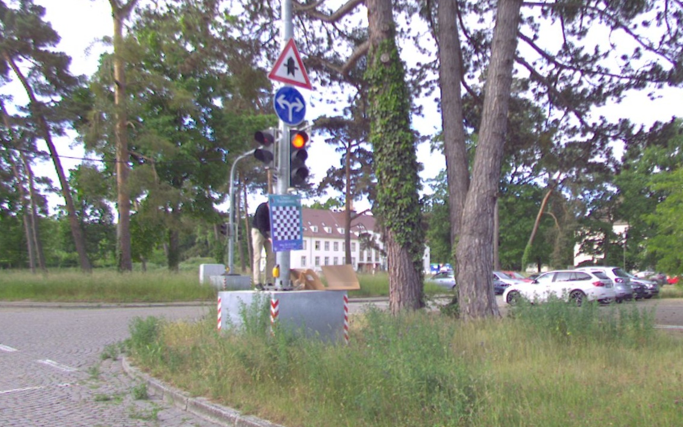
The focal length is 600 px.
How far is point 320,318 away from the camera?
28.6 ft

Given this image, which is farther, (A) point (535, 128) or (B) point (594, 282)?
(B) point (594, 282)

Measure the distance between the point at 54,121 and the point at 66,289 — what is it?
1090cm

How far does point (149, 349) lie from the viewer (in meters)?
8.42

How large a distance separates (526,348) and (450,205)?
4604 millimetres

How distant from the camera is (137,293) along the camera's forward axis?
27314 millimetres

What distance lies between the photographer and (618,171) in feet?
51.9

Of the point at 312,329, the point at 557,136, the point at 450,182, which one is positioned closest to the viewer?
the point at 312,329

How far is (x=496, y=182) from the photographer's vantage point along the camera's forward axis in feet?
38.0

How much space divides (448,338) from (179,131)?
36.0 meters

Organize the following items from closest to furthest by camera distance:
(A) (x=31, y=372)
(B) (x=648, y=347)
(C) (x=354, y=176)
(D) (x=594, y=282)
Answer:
(B) (x=648, y=347) → (A) (x=31, y=372) → (D) (x=594, y=282) → (C) (x=354, y=176)

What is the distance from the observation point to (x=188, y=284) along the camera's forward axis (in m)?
28.2

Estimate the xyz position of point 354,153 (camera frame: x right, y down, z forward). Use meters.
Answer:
(1.09, -4.18, 43.73)

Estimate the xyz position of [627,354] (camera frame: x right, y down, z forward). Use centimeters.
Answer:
(366, 175, 720)

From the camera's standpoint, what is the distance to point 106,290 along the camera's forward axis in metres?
27.5

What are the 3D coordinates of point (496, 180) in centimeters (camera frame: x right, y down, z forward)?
(307, -63, 1160)

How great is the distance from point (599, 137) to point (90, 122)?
77.4 ft

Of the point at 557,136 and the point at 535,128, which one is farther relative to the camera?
the point at 535,128

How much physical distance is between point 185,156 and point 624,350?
31.7m

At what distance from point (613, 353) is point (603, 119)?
8.17 meters

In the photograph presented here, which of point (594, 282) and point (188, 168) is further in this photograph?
point (188, 168)

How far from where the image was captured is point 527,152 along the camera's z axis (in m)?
14.9

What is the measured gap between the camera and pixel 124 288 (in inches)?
1081
